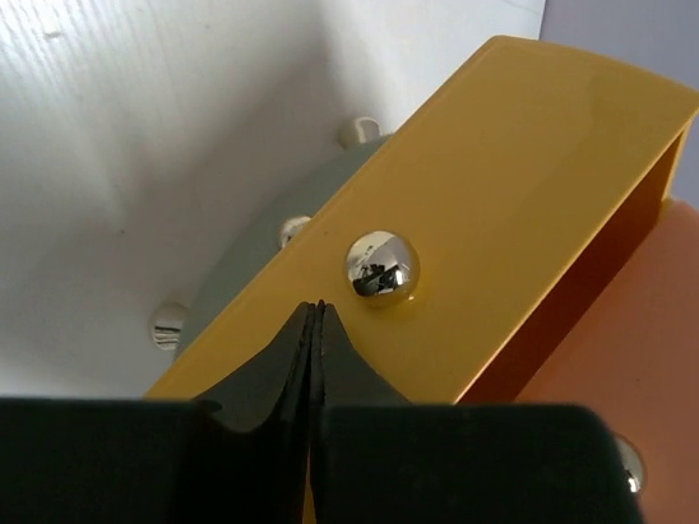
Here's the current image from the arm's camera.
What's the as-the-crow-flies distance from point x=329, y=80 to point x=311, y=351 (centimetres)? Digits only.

21.3

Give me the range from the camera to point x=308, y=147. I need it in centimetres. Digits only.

29.3

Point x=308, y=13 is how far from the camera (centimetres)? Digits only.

24.9

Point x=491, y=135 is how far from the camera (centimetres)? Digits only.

15.4

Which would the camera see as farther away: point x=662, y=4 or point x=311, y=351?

point x=662, y=4

